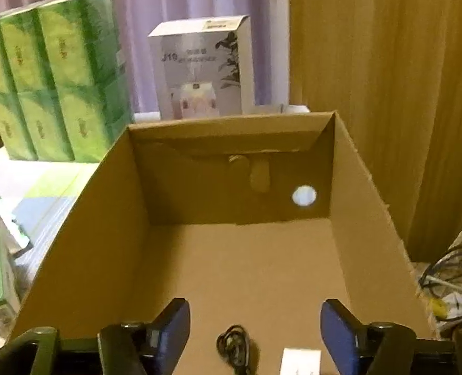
Prompt: The white humidifier box at (203, 64) is how far from the camera?
(a) 106.5 cm (b) 55.1 cm (c) 205.9 cm (d) 398.1 cm
Response: b

Prompt: From this vantage point, how far off is the open cardboard box at (81, 217)?
(a) 28.0 cm (b) 7.2 cm (c) 14.2 cm
Response: a

Prompt: Could you estimate how far the spot at (378, 149) is from the camera?
(a) 157.1 cm (b) 76.7 cm
Response: b

Prompt: 100 cm — is the spot at (240, 253) closer than that to the camera?
(a) No (b) Yes
Response: b

Prompt: Between the spot at (302, 205) and the spot at (349, 368), what's closest to the camera?
(a) the spot at (349, 368) (b) the spot at (302, 205)
Response: a

